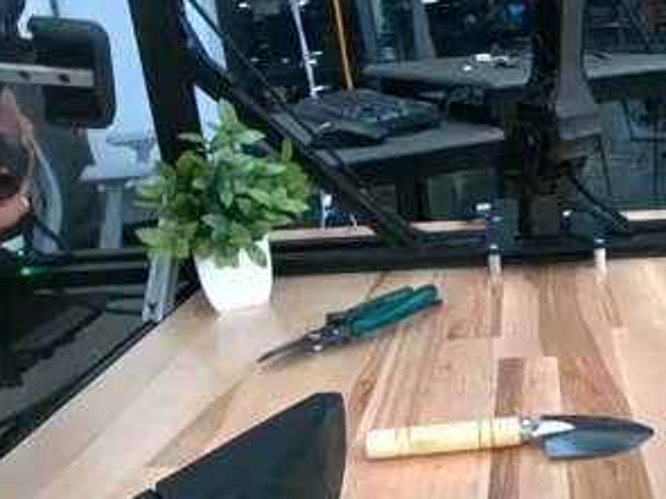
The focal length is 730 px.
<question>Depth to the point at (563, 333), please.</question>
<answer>56.0 cm</answer>
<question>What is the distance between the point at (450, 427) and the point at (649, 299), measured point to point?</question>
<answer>27.0 cm</answer>
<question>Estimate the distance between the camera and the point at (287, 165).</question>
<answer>70.6 cm</answer>
